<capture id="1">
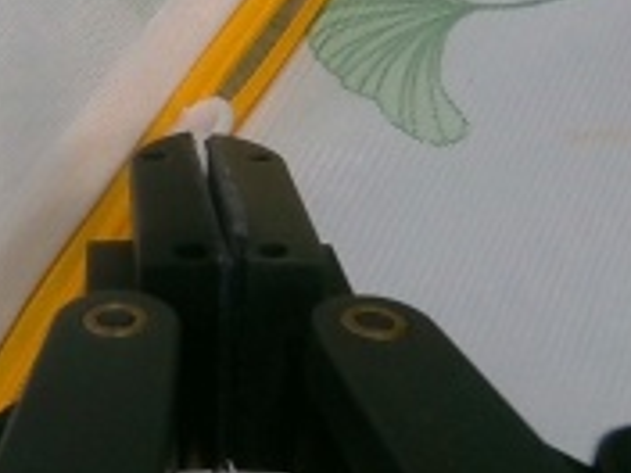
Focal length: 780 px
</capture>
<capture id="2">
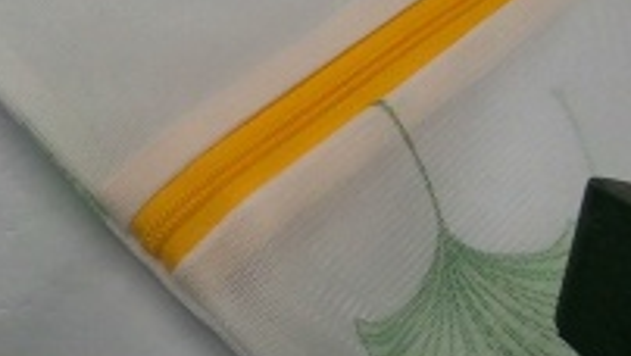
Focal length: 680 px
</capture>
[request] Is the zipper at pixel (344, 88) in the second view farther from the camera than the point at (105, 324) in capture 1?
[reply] Yes
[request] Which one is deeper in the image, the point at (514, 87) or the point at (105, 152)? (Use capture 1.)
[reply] The point at (514, 87)
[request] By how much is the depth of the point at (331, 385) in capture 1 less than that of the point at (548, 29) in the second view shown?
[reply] 9.4 cm
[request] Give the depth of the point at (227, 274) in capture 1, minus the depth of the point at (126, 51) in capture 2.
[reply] -6.1 cm
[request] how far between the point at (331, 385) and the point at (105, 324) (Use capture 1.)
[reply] 2.2 cm
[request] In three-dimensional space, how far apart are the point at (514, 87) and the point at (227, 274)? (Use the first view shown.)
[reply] 9.3 cm
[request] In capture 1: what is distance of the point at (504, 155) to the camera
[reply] 15.1 cm
